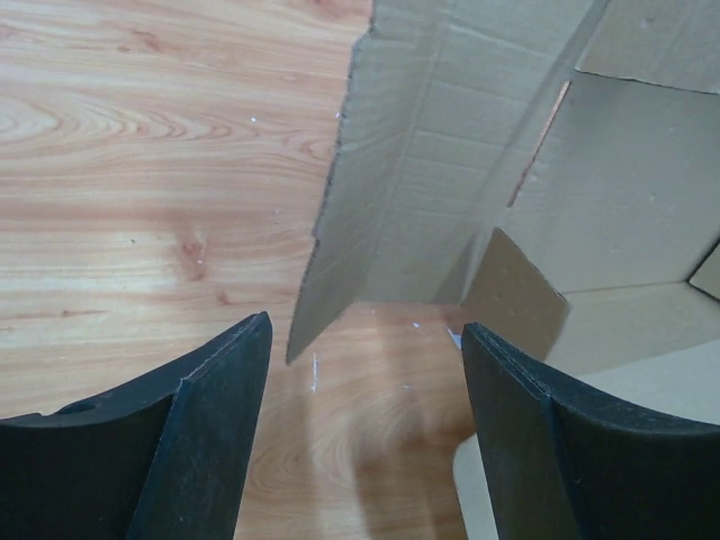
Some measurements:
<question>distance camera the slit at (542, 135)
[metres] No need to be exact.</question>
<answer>0.20 m</answer>
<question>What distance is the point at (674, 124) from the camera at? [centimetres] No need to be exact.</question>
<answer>23 cm</answer>
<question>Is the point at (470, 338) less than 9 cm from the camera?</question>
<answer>no</answer>
